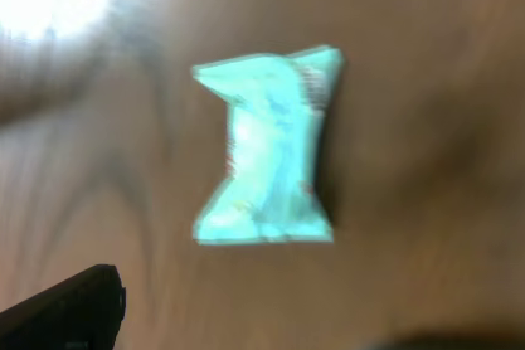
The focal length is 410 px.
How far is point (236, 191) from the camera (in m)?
0.244
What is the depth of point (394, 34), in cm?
27.0
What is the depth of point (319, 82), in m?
0.240
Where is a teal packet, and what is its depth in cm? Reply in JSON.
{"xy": [276, 87], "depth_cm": 22.8}
